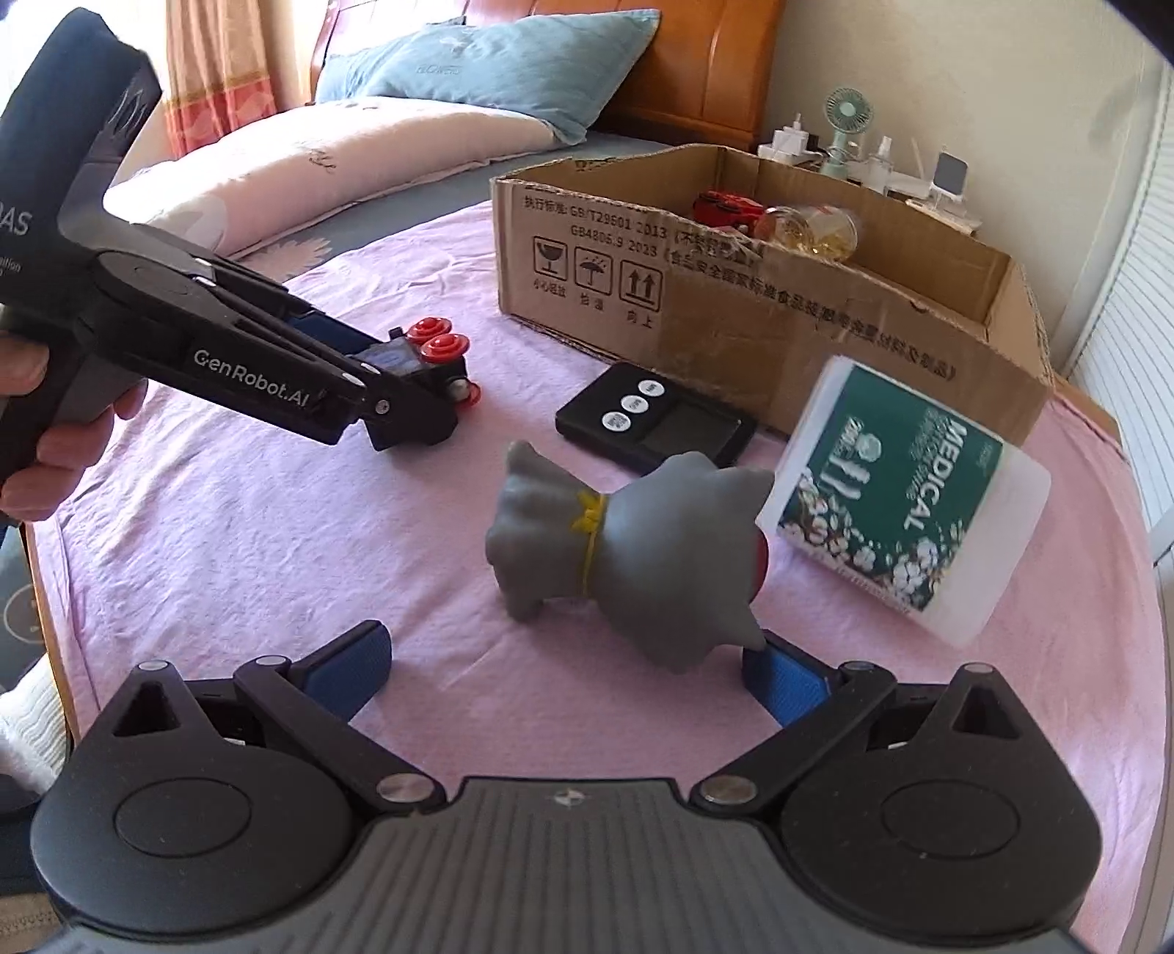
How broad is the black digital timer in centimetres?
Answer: About 6.9 cm across.
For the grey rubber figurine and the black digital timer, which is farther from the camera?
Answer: I'd go with the black digital timer.
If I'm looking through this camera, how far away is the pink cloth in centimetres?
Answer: 17.6 cm from the camera.
